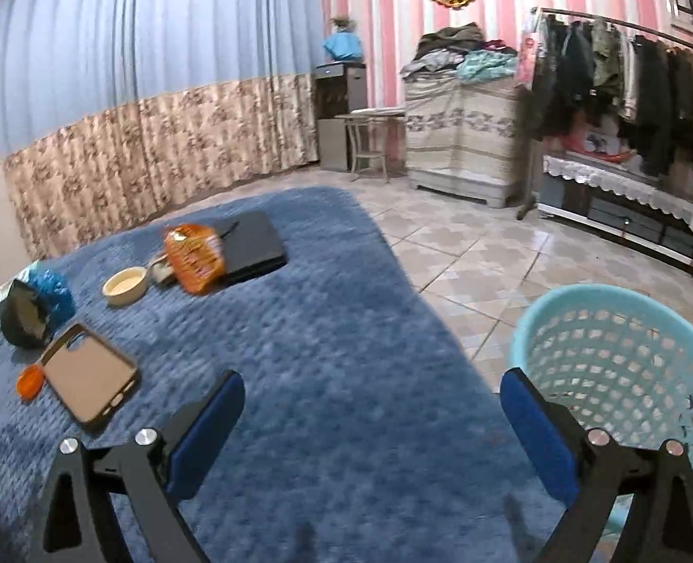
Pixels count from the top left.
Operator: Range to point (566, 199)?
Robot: 1527 mm
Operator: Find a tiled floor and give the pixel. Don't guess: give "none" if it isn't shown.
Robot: (473, 260)
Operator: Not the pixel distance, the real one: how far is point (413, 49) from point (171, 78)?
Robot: 1952 mm
